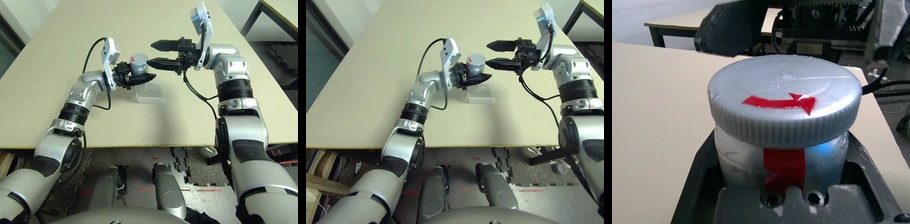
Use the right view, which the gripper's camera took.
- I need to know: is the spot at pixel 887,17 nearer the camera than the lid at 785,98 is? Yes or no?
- No
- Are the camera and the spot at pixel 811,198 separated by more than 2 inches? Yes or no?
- Yes
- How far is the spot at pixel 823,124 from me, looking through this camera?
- Maybe 2.4 inches.
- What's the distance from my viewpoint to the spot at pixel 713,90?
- About 2.9 inches.
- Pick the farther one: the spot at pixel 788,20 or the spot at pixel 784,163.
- Farther: the spot at pixel 788,20
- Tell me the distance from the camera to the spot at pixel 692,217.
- That's 2.5 inches.
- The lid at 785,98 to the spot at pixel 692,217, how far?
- Estimated: 2.0 inches.
